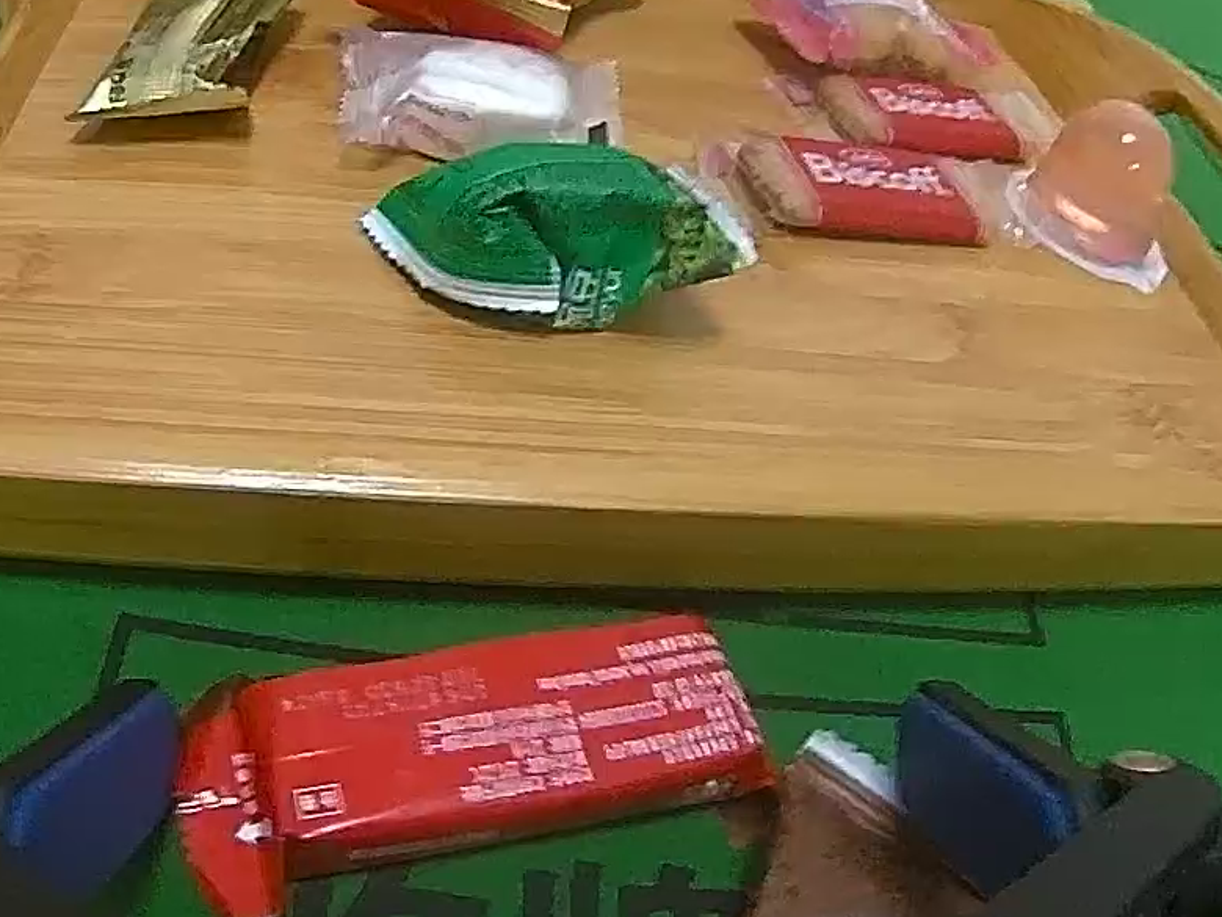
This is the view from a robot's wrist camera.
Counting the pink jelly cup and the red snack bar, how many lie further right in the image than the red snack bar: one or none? One.
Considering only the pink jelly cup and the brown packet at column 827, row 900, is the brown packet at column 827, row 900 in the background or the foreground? The foreground.
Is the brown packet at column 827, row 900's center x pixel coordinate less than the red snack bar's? No.
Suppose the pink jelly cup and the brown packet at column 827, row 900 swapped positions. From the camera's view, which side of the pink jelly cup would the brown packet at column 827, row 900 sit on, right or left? Right.
